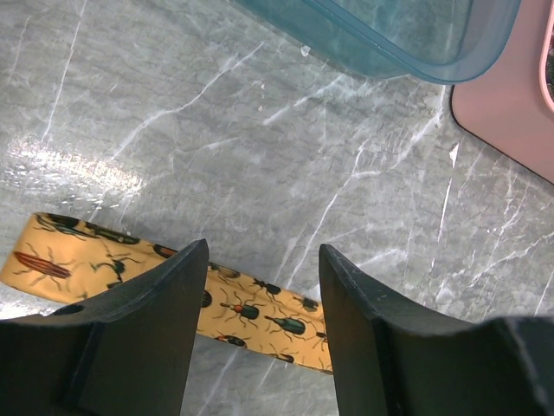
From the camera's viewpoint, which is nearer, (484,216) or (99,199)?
(99,199)

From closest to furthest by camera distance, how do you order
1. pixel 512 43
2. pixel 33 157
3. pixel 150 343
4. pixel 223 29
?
pixel 150 343 < pixel 33 157 < pixel 223 29 < pixel 512 43

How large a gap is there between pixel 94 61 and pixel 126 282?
158mm

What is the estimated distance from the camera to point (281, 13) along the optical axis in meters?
0.242

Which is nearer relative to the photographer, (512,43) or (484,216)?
(512,43)

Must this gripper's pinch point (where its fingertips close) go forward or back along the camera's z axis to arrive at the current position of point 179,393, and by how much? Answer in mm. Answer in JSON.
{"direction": "back", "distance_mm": 38}

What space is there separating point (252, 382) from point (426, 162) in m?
0.235

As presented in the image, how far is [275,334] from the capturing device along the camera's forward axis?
22.4 cm

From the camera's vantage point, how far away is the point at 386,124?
0.940ft

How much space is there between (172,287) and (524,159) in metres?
0.384

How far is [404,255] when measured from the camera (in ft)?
0.967

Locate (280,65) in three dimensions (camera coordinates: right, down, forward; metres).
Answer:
(0.004, -0.105, 0.245)

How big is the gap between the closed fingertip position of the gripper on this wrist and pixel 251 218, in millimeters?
87

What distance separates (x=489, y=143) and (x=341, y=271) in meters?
0.312

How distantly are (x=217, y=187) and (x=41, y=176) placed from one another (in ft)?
0.324

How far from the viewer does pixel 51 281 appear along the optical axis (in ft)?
0.543

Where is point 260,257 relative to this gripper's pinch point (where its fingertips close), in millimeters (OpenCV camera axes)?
(-4, 16, 89)

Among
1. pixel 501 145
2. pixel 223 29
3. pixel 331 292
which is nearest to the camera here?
pixel 331 292

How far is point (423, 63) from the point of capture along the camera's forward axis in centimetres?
19.7

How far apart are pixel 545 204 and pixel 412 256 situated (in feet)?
0.712

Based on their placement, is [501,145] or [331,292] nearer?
[331,292]

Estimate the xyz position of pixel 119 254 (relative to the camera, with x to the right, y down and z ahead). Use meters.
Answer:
(-0.084, 0.024, 0.181)

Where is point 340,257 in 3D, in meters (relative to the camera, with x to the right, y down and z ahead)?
(0.024, 0.017, 0.123)

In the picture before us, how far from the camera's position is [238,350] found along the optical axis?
231 millimetres

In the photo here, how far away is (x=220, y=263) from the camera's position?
22.5 cm

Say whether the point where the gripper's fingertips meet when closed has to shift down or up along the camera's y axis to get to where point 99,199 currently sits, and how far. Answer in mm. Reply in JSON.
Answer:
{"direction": "up", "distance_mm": 24}

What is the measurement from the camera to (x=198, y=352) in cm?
21.9
